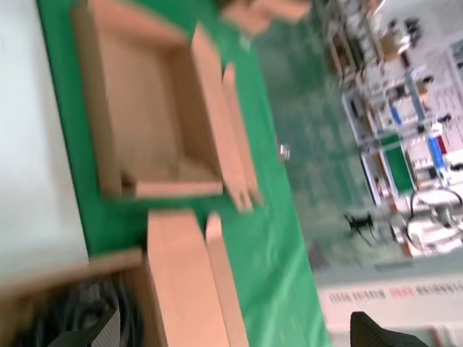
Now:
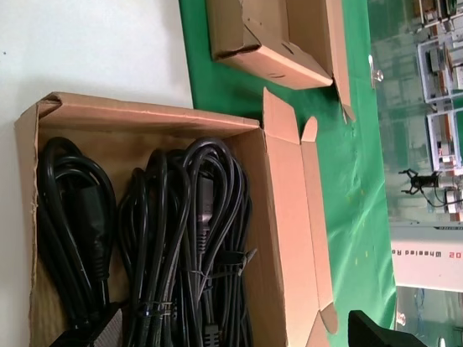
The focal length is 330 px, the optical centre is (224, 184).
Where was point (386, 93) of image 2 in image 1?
[323, 138]
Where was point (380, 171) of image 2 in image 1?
[298, 239]
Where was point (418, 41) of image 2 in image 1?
[342, 91]
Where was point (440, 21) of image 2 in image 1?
[356, 73]
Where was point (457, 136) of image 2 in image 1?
[390, 170]
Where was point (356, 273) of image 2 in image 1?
[283, 344]
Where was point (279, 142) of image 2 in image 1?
[174, 254]
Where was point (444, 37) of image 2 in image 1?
[362, 86]
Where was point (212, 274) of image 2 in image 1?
out of view
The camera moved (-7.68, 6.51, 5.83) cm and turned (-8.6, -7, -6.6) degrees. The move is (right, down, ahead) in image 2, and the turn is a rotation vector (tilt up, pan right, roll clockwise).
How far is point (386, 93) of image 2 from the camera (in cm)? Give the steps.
In image 1: (323, 138)
Lens distortion: small
With the camera's turn undone = (323, 138) rotated by (8.6, 7, 6.6) degrees = (381, 98)
Parallax in x = 381 - 386 = -5 px, too small to triangulate
Estimated depth ≈ 329.2 cm
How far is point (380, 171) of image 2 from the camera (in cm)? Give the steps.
In image 1: (298, 239)
Lens distortion: small
With the camera's turn undone = (298, 239) rotated by (8.6, 7, 6.6) degrees = (336, 201)
Parallax in x = 336 - 380 = -44 px
Pixels from centre = 336 - 224 = 112 px
Depth = (focal length * move right - pixels from centre * move ahead) / parallax = (330 * (-7.68) - 112 * 5.83) / (-44) = (-2534.4 - 652.96) / (-44) = -3187.36 / (-44) = 72.4 cm
